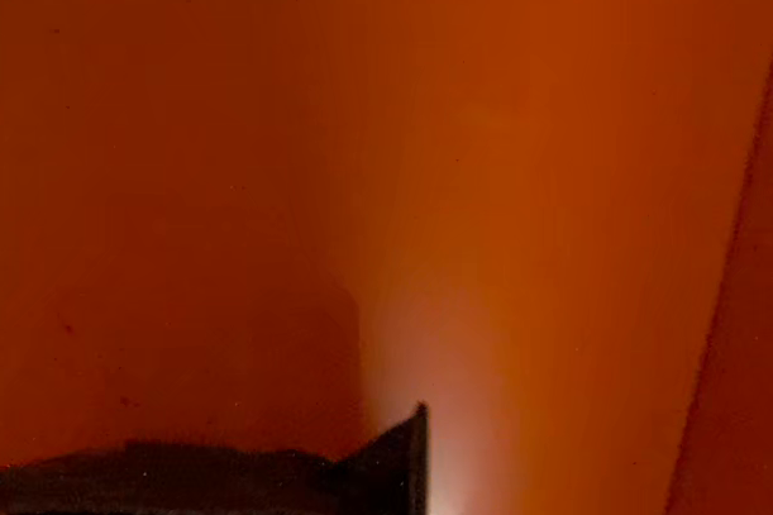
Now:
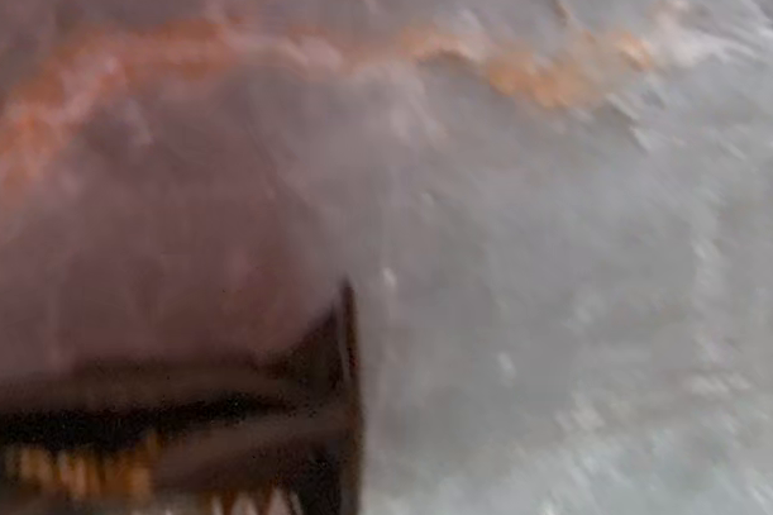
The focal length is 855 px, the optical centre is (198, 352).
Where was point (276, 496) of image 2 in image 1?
moved
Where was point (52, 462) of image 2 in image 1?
moved
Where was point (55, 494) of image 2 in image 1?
moved
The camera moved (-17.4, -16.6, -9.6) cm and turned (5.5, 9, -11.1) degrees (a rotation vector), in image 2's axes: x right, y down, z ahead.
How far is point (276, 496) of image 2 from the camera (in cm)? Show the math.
In image 1: it moved, so can't triangulate
Estimated depth ≈ 9.1 cm
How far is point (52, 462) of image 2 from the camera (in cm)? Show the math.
In image 1: it moved, so can't triangulate
Estimated depth ≈ 8.3 cm
